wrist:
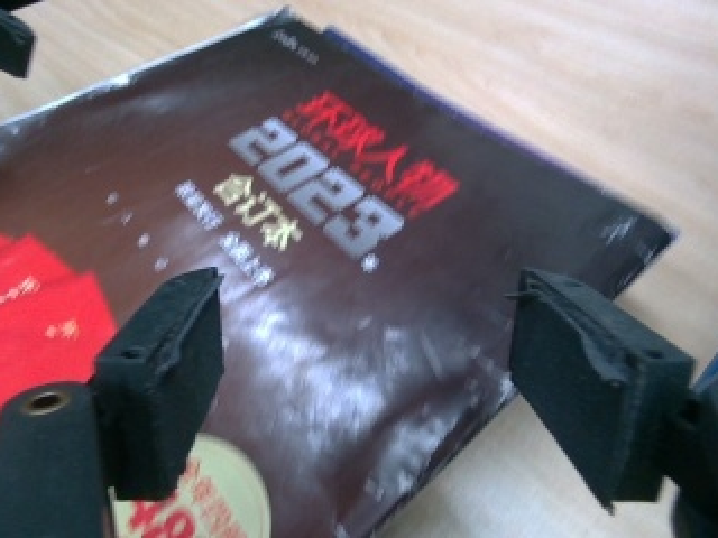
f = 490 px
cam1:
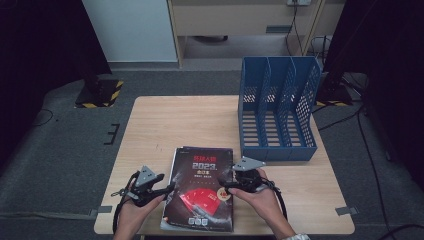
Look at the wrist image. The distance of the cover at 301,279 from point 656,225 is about 113 mm.
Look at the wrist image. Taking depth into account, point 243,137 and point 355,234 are 68 mm apart.
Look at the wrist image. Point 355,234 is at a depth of 159 mm.
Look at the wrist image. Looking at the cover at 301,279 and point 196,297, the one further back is the cover at 301,279.
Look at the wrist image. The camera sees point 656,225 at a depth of 160 mm.
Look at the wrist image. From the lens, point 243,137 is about 190 mm away.
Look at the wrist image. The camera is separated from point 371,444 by 117 mm.
